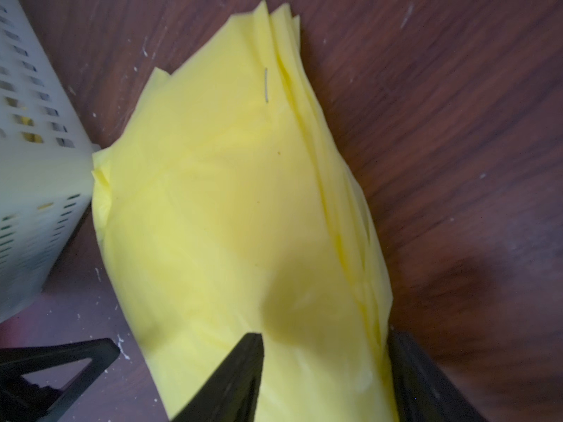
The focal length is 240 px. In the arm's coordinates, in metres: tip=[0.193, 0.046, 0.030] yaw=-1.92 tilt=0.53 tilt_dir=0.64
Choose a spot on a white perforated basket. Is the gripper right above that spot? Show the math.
White perforated basket: at (29, 145)
Going straight down, the gripper lands at: (310, 346)
Gap right in the image ≈ -0.165 m
Gap up in the image ≈ 0.075 m
Image right, in the arm's axes = (cos(yaw), sin(yaw)) = (cos(-1.92), sin(-1.92)) = (-0.342, -0.940)
Image up, in the arm's axes = (-sin(yaw), cos(yaw)) = (0.940, -0.342)
Move = gap right × image right + gap up × image up = -0.165 × (-0.342, -0.940) + 0.075 × (0.940, -0.342) = (0.127, 0.129) m
Target = tip + move = (0.193, 0.046) + (0.127, 0.129) = (0.320, 0.175) m
Length of the move = √(0.127² + 0.129²) = 0.181 m
Lined up (within 0.02 m)? 0.181 ≥ 0.02, so no
